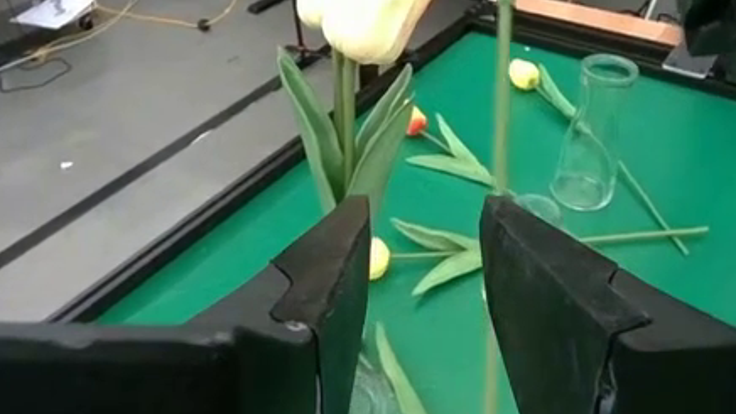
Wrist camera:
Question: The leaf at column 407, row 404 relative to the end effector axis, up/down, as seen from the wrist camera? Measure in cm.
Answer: 25.1 down

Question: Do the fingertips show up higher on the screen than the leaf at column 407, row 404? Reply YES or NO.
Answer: YES

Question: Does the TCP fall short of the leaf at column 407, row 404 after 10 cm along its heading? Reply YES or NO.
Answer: YES

